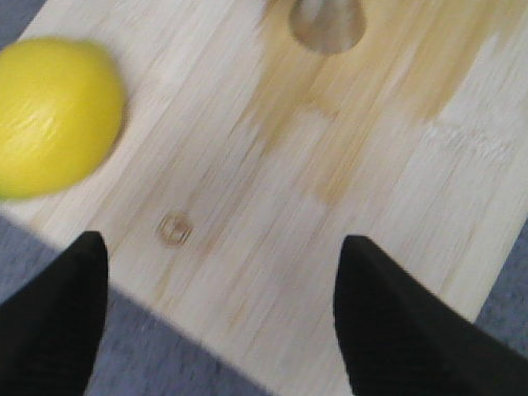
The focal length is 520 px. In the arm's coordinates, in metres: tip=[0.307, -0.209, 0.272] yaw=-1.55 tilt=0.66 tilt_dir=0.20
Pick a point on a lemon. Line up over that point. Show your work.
Lemon: at (43, 109)
Where the gripper would land: (252, 275)
Error right in the image ≈ -0.086 m
Error up in the image ≈ 0.064 m
Image right, in the arm's axes = (cos(yaw), sin(yaw)) = (cos(-1.55), sin(-1.55)) = (0.021, -1.000)
Image up, in the arm's axes = (-sin(yaw), cos(yaw)) = (1.000, 0.021)
Move = error right · image right + error up · image up = -0.086 · (0.021, -1.000) + 0.064 · (1.000, 0.021) = (0.062, 0.087) m
Goal = tip + move = (0.307, -0.209) + (0.062, 0.087) = (0.369, -0.122) m
Length of the move = √(0.062² + 0.087²) = 0.107 m
Lined up to begin with (within 0.02 m)? 0.107 ≥ 0.02, so no
